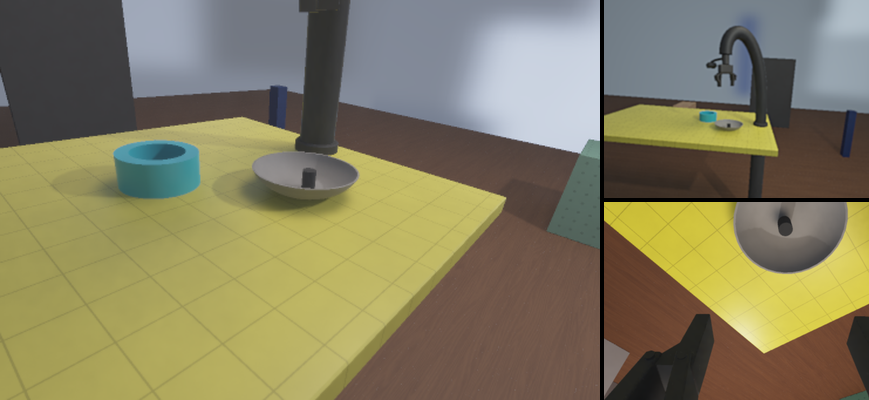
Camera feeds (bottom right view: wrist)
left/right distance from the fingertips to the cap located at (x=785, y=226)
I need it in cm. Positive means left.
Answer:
-1.7
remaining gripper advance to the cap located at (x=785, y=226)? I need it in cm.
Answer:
20.6
